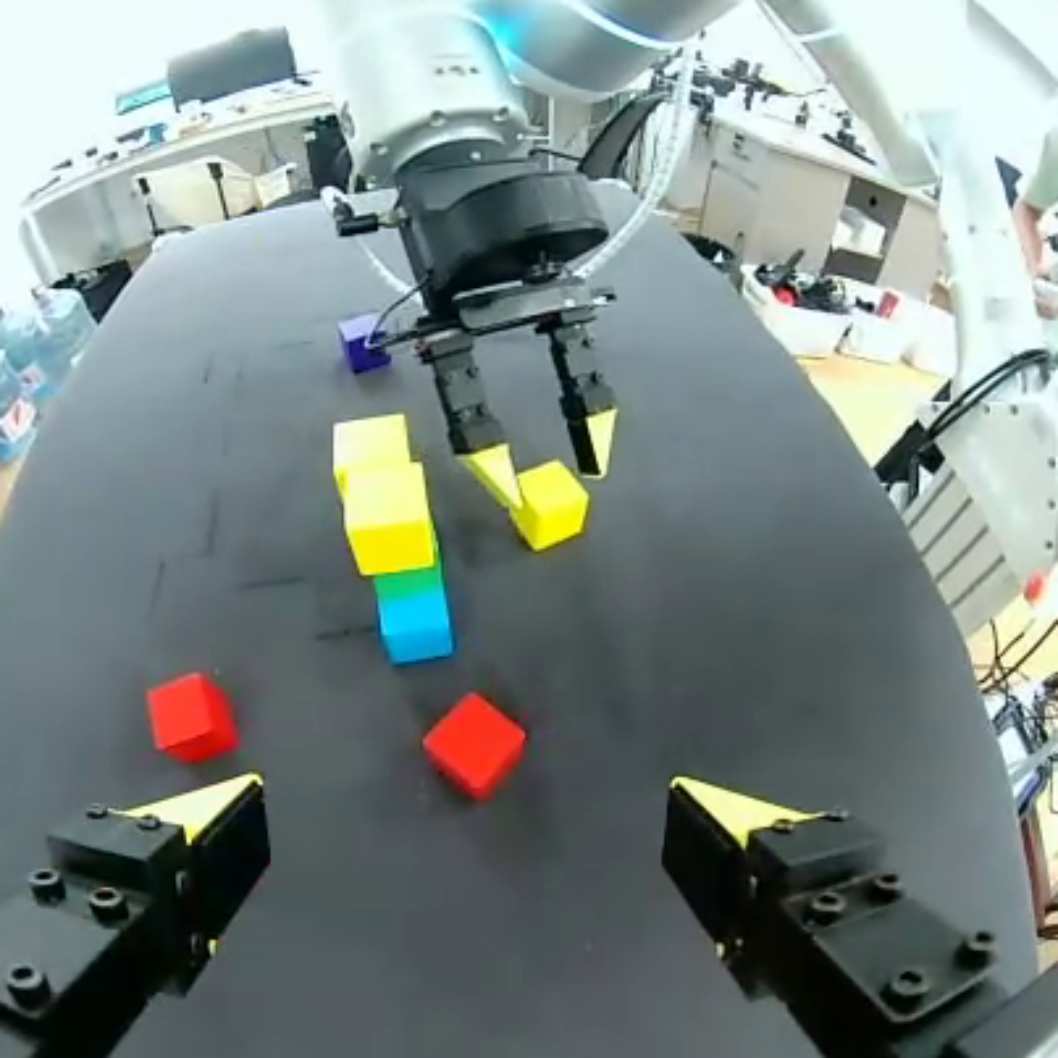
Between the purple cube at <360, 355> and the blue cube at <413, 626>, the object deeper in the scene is the purple cube.
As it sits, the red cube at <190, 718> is 29mm tall.
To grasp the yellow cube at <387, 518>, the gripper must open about 30mm.
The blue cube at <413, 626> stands 34mm high.
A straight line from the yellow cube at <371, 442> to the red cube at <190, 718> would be 145mm long.
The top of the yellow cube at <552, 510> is 30mm above the table.
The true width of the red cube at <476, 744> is 33mm.
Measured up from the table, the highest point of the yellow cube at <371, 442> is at 90mm.
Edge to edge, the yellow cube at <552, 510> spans 41mm.
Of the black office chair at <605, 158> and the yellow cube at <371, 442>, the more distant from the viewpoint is the black office chair.
